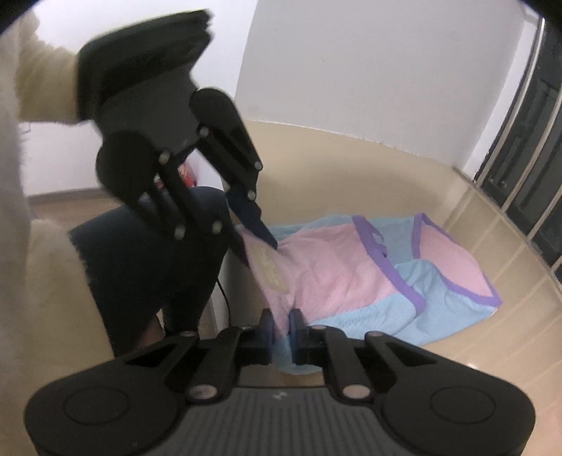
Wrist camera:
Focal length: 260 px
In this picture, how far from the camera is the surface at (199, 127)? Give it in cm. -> 19.5
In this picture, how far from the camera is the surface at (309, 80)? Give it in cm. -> 48.5
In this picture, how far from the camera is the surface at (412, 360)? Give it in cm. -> 7.2
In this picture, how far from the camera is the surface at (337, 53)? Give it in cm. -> 44.2
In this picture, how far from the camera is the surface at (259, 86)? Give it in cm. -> 47.3
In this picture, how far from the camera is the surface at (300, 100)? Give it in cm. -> 52.1
